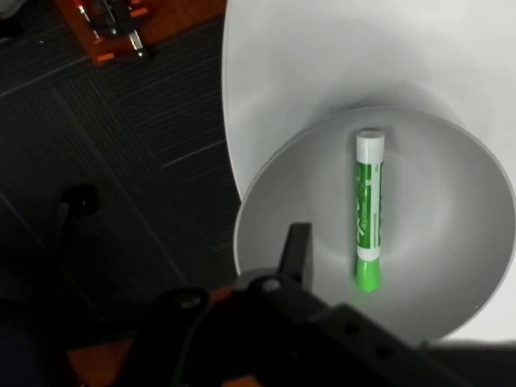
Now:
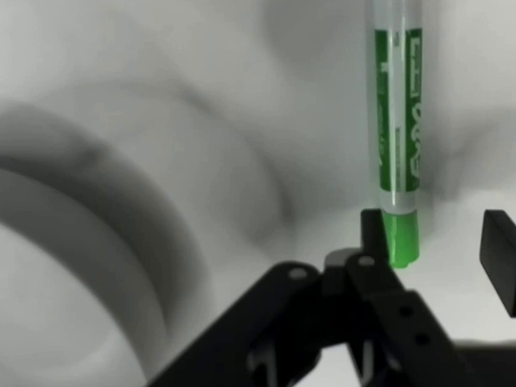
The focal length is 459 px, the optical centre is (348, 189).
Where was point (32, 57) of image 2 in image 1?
[419, 51]
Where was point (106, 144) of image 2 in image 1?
[444, 107]
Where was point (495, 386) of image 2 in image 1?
on the gripper
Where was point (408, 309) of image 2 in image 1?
on the gripper
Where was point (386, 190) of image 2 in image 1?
moved
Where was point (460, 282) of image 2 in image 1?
out of view
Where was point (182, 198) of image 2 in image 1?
hidden
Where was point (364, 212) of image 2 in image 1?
on the gripper
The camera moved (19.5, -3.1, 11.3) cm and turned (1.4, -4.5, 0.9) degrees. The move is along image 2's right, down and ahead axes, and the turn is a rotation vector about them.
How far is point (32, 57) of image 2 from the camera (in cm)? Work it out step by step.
Match in image 1: (419, 51)
Lens distortion: small
Without the rotation = (419, 51) rotated by (-1.4, 4.5, -0.9) degrees = (454, 60)
Shift in x = 454 - 32 = 422 px
Pixels from centre = 454 - 348 = 106 px
Depth = (focal length * move right - pixels from centre * move ahead) / shift = (459 * 19.5 - 106 * 11.3) / 422 = (8950.5 - 1197.8) / 422 = 7752.7 / 422 = 18.4 cm
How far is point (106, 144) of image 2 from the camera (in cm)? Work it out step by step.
Match in image 1: (444, 107)
Lens distortion: small
Without the rotation = (444, 107) rotated by (-1.4, 4.5, -0.9) degrees = (481, 115)
Shift in x = 481 - 106 = 375 px
Pixels from centre = 481 - 348 = 133 px
Depth = (focal length * move right - pixels from centre * move ahead) / shift = (459 * 19.5 - 133 * 11.3) / 375 = (8950.5 - 1502.9) / 375 = 7447.6 / 375 = 19.9 cm
